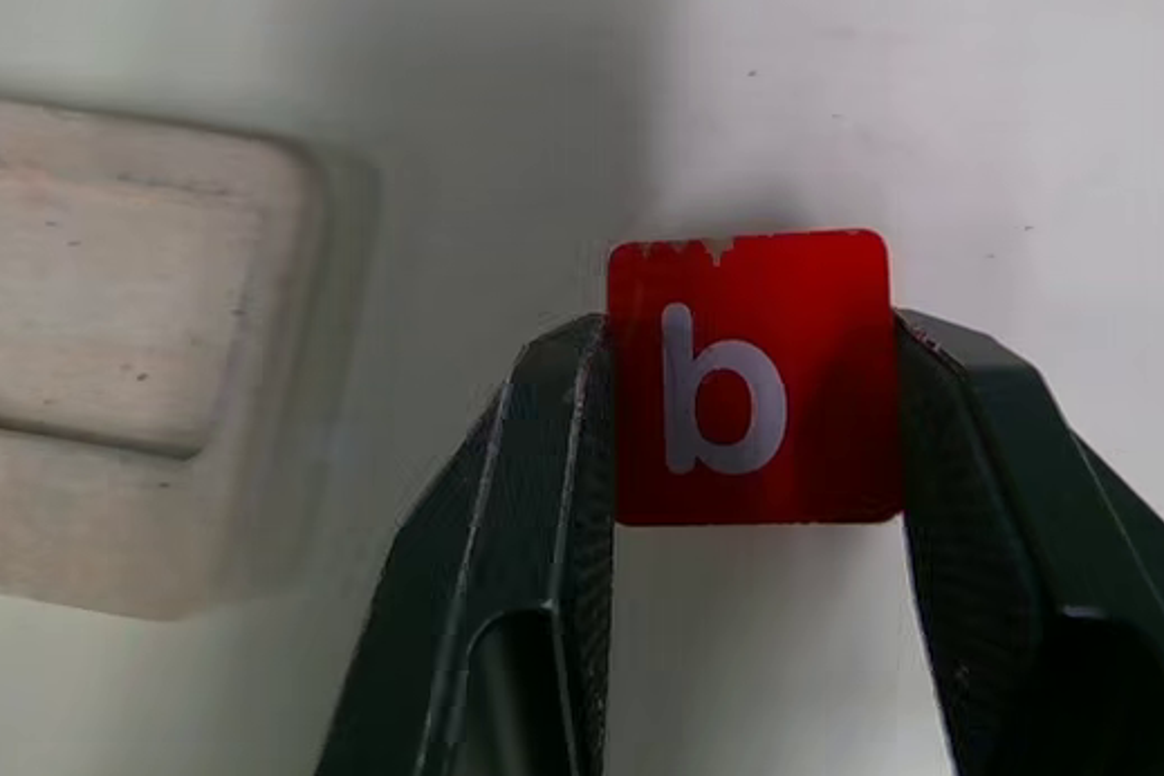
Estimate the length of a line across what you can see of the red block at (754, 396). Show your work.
Actual span ≈ 3.0 cm
Edges: (747, 239), (760, 522)
Apparent span = √((760 - 747)² + (522 - 239)²) = 283 px
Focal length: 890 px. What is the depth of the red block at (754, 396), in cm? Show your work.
Distance = focal length × actual span / apparent span = 890 × 3.0 / 283 = 9.4 cm
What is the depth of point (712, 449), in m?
0.10
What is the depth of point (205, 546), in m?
0.12
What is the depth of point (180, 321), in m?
0.13
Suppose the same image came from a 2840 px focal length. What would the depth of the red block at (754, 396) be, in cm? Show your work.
Distance = focal length × actual span / apparent span = 2840 × 3.0 / 283 = 30.1 cm
